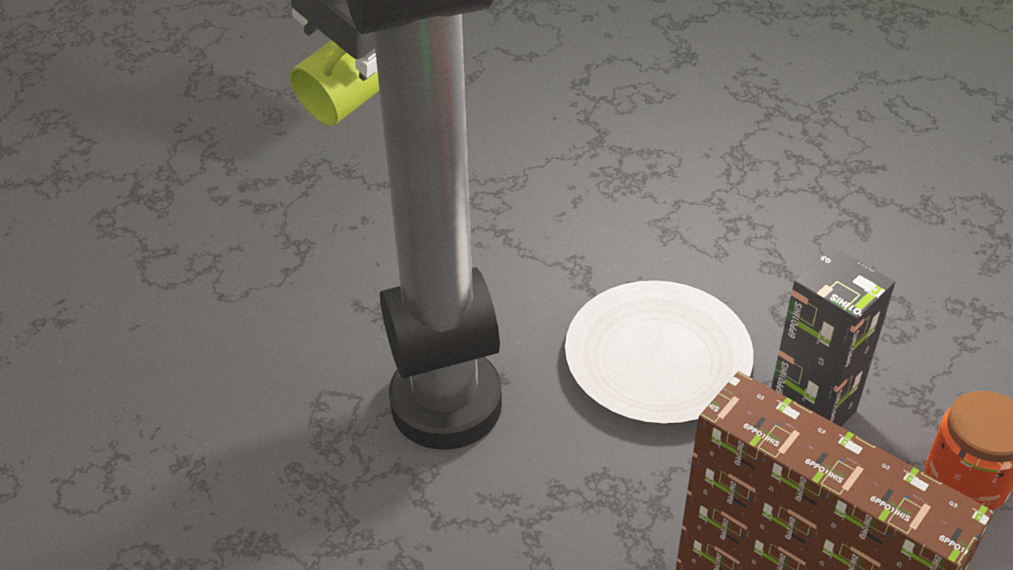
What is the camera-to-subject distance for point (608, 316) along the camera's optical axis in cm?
134.7

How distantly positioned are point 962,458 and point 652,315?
0.366 metres

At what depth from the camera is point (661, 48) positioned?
67.29 inches

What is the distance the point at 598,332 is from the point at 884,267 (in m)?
0.350

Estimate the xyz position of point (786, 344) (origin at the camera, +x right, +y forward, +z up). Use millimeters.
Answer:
(272, 1187, -58)

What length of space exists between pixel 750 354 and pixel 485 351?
0.302 meters

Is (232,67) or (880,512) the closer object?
(880,512)

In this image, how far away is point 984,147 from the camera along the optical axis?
1.549 metres

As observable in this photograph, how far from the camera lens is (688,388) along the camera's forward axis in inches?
50.58

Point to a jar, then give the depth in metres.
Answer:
(975, 448), 1.115 metres

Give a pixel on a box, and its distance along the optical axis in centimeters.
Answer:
(831, 335), 113.2 centimeters

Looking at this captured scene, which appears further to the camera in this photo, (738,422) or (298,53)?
(298,53)

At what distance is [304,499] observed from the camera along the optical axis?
3.951 ft

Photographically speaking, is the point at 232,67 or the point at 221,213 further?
the point at 232,67

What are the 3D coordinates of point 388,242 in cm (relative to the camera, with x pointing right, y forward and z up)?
(-14.0, 145.2, 5.0)

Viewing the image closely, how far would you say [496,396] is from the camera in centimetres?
124.6

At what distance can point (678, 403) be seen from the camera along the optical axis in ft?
4.159

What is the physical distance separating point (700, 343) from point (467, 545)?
34.8cm

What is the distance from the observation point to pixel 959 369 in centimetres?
130.0
